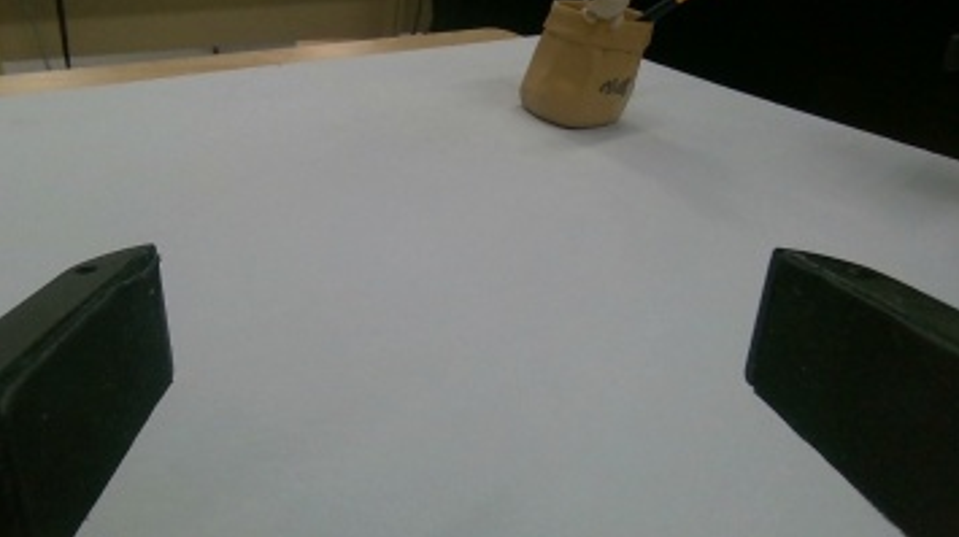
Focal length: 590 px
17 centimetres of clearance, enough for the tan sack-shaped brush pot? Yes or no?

Yes.

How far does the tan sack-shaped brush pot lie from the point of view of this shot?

The camera's distance to the tan sack-shaped brush pot comes out to 41.2 centimetres.

